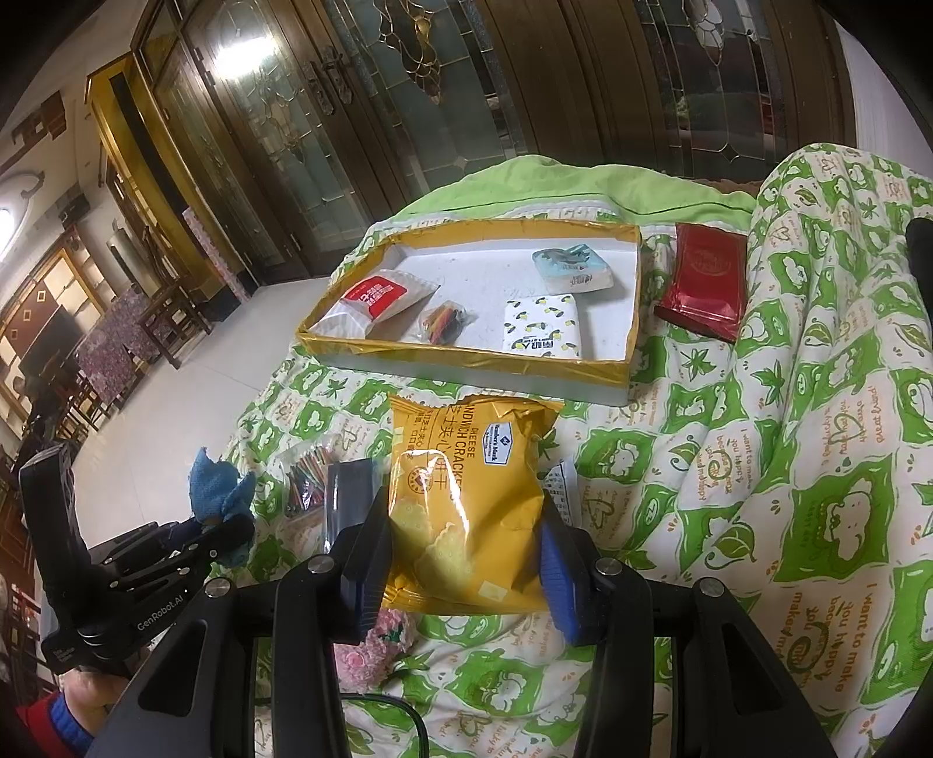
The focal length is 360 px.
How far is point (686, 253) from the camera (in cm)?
25.2
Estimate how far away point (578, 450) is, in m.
0.21
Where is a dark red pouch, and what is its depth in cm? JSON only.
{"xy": [704, 298], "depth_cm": 22.1}
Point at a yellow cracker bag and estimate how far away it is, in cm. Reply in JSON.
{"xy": [465, 490], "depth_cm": 10.2}
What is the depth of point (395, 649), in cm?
15.2
